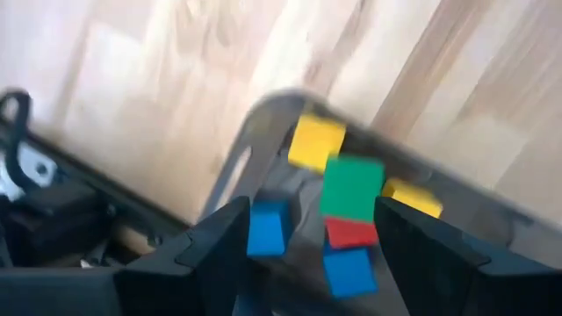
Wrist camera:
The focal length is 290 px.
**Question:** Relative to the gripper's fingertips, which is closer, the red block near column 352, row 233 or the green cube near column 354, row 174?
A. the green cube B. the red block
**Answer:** A. the green cube

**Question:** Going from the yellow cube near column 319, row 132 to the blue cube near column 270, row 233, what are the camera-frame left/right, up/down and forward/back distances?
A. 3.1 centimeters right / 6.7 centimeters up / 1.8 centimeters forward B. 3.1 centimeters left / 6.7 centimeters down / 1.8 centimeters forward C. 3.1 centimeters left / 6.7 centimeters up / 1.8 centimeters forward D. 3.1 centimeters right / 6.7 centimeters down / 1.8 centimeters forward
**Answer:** B. 3.1 centimeters left / 6.7 centimeters down / 1.8 centimeters forward

